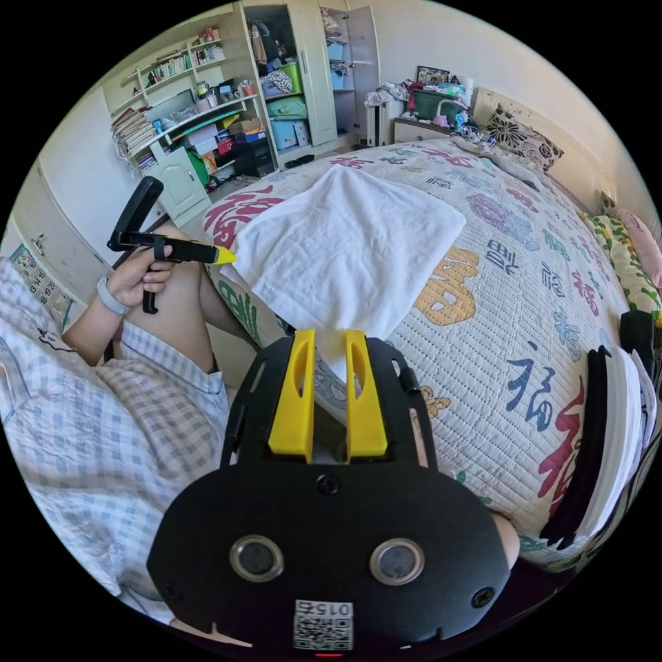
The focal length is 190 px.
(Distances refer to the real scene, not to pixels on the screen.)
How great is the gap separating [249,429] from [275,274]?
187mm

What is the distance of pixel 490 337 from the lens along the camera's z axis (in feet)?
0.551

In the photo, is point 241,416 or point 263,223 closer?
point 241,416

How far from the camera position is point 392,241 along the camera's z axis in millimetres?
212

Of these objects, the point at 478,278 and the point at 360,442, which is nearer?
the point at 360,442

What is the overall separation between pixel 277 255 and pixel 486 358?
263 millimetres

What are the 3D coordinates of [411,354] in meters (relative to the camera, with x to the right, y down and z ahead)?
(0.074, 0.017, 0.172)

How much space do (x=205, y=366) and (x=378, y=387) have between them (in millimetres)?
382

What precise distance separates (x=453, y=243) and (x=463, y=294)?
0.098 meters

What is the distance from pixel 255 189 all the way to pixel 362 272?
0.339m

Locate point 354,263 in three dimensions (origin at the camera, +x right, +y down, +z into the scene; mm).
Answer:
(24, -80, 203)

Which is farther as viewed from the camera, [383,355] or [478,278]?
[478,278]

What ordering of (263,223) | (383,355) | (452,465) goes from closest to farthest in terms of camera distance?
(383,355)
(452,465)
(263,223)

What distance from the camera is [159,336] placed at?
0.262 m

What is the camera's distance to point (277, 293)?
203 millimetres

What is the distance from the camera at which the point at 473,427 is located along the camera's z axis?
13.9cm

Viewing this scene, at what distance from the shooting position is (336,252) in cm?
21.1

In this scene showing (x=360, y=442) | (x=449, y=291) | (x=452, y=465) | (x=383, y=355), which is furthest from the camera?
(x=449, y=291)

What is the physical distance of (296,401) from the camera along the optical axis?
0.074 metres

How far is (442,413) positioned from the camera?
0.493 feet

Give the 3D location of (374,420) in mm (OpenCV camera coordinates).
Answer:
(16, 31, 67)

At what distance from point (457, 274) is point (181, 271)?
1.459 ft

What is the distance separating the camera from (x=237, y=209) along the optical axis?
0.284 m
